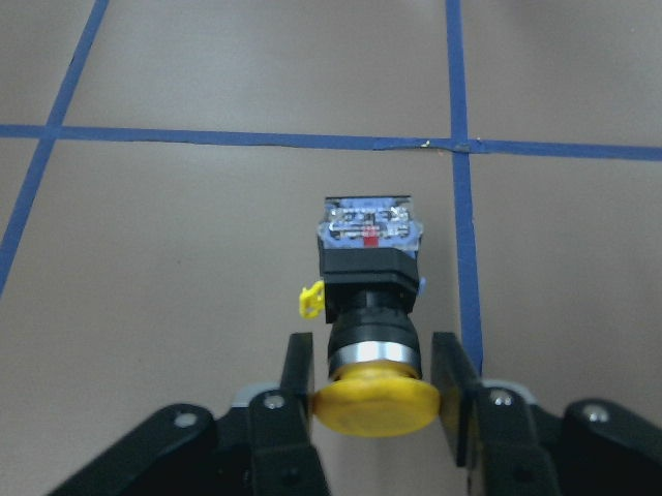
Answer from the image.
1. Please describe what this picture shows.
A black two-fingered gripper is around a part with a round yellow end, a black body and a clear section at the far end, above a plain surface marked with blue tape lines.
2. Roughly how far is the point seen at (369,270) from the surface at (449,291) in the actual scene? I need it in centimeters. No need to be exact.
10 cm.
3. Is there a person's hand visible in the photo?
No, there is no person's hand in view.
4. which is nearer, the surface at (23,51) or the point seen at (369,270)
The point seen at (369,270).
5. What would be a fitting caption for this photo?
A robot gripper holds a yellow-capped part above a taped surface.
